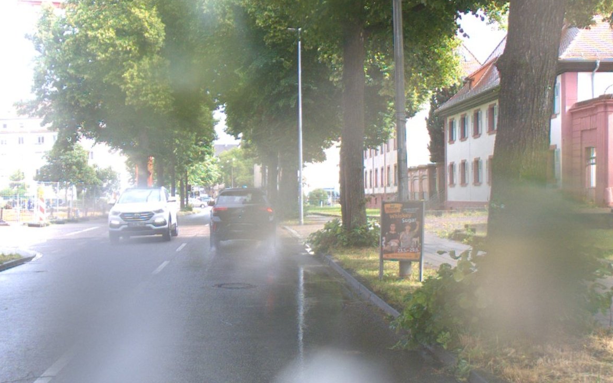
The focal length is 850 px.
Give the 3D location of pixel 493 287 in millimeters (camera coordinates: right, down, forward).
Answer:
(1521, 745, 7006)

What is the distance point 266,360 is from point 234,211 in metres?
13.9

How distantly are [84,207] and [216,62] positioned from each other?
12.1 metres

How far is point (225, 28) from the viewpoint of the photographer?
40255 mm

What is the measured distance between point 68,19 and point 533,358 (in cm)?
4102

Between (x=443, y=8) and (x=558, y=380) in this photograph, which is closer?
(x=558, y=380)

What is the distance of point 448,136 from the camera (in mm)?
61501

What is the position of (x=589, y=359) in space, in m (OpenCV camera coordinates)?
(2.20, 1.24, 6.72)

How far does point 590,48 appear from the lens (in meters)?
39.0

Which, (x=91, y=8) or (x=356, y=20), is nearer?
(x=356, y=20)

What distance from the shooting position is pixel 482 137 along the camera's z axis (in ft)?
174

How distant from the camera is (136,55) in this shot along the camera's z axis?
4182 centimetres

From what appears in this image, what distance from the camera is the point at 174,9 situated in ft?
146

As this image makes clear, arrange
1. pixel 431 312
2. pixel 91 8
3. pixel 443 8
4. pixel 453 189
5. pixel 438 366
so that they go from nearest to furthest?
pixel 438 366 → pixel 431 312 → pixel 443 8 → pixel 91 8 → pixel 453 189

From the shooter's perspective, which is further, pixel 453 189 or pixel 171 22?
pixel 453 189

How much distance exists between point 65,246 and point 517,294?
769 inches

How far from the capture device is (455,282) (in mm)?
7778

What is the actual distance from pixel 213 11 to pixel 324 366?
34.9m

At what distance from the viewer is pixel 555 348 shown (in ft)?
23.3

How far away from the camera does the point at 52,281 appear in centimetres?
1434

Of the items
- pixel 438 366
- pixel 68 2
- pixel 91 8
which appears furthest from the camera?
pixel 68 2

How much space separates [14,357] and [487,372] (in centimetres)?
426

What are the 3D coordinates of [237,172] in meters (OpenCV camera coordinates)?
(-1.73, -0.45, 21.30)
